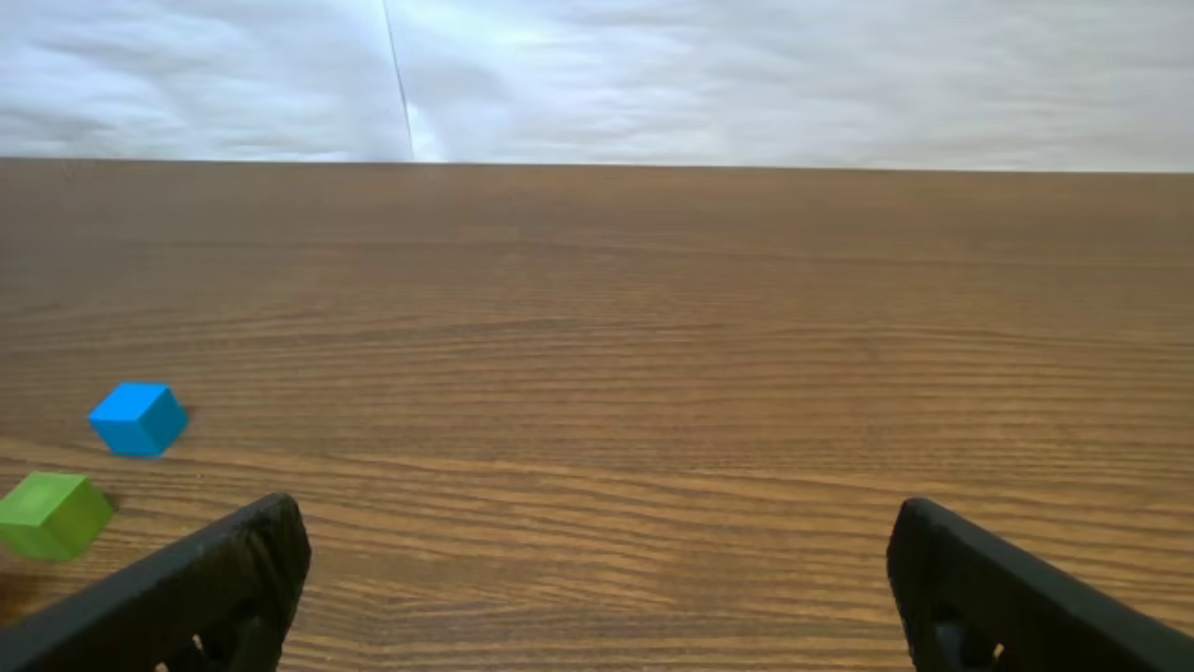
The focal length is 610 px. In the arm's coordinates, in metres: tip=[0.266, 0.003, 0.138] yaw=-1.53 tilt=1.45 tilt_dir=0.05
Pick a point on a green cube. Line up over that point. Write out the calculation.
Green cube: pixel (55, 514)
Going straight down, the gripper lands: below the image
Error right in the image ≈ -0.228 m
Error up in the image ≈ 0.094 m
Image right, in the arm's axes = (cos(yaw), sin(yaw)) = (cos(-1.53), sin(-1.53)) = (0.041, -0.999)
Image up, in the arm's axes = (-sin(yaw), cos(yaw)) = (0.999, 0.041)
Move = error right × image right + error up × image up = -0.228 × (0.041, -0.999) + 0.094 × (0.999, 0.041) = (0.085, 0.232) m
New position = tip + move = (0.266, 0.003) + (0.085, 0.232) = (0.351, 0.235) m
Distance to move = √(0.085² + 0.232²) = 0.247 m
Lined up before the move (within 0.02 m)? 0.247 ≥ 0.02, so no
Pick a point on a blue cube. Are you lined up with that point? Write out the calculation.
Blue cube: pixel (137, 420)
Going straight down, the gripper lands: below the image
Error right in the image ≈ -0.231 m
Error up in the image ≈ 0.152 m
Image right, in the arm's axes = (cos(yaw), sin(yaw)) = (cos(-1.53), sin(-1.53)) = (0.041, -0.999)
Image up, in the arm's axes = (-sin(yaw), cos(yaw)) = (0.999, 0.041)
Move = error right × image right + error up × image up = -0.231 × (0.041, -0.999) + 0.152 × (0.999, 0.041) = (0.142, 0.237) m
New position = tip + move = (0.266, 0.003) + (0.142, 0.237) = (0.408, 0.240) m
Distance to move = √(0.142² + 0.237²) = 0.276 m
Lined up (within 0.02 m)? 0.276 ≥ 0.02, so no
